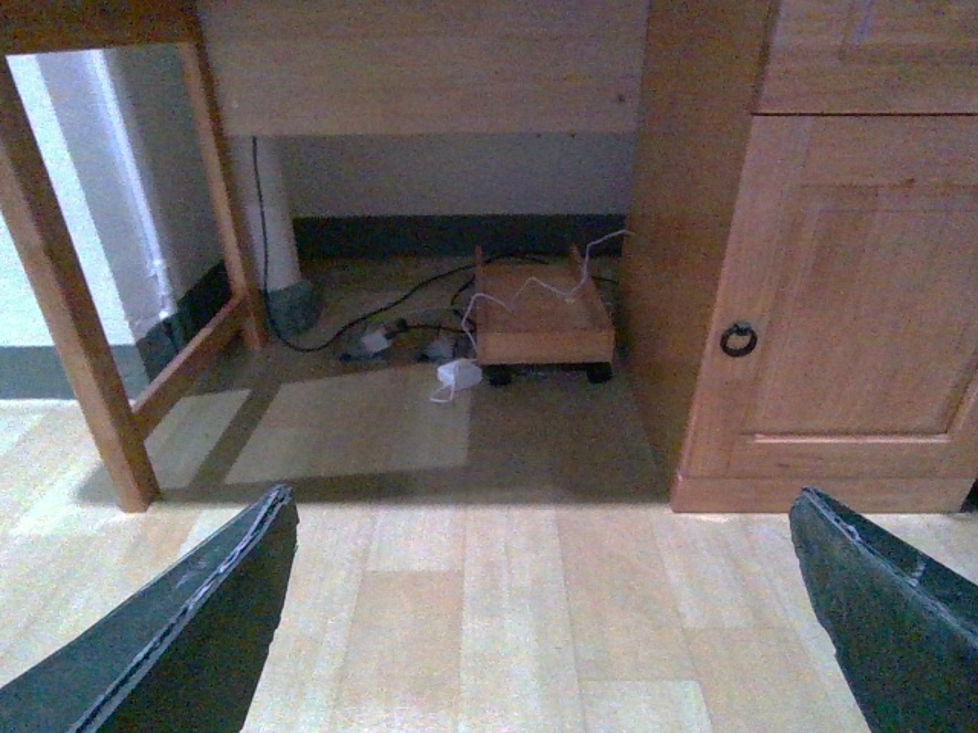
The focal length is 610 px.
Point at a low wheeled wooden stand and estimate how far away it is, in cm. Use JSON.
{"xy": [547, 329], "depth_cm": 116.8}
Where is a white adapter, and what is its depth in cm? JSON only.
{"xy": [460, 374], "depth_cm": 114.3}
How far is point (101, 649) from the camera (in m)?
0.065
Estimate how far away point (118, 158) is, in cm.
95.9
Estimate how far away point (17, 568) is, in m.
0.785
